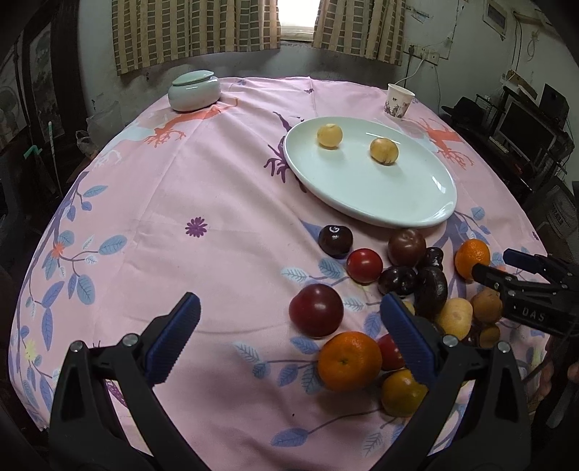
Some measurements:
Query: Out of the point at (242,237) and the point at (208,356), which one is the farther away?
A. the point at (208,356)
B. the point at (242,237)
Result: B. the point at (242,237)
Query: Out of the point at (185,235) and the point at (437,258), which one is the farther away?
A. the point at (185,235)
B. the point at (437,258)
Result: A. the point at (185,235)
Query: Out of the point at (232,375) and the point at (185,75), which one is the farther away?
A. the point at (232,375)
B. the point at (185,75)
Result: B. the point at (185,75)
Query: Estimate how far from the lens the point at (200,67) is.
A. 35 inches
B. 19 inches
C. 6 inches
D. 11 inches
Result: A. 35 inches
Query: In three-dimensional space, how far apart are the point at (232,375) and the point at (185,235)?
A. 13 inches
B. 6 inches
C. 9 inches
D. 19 inches
Result: B. 6 inches
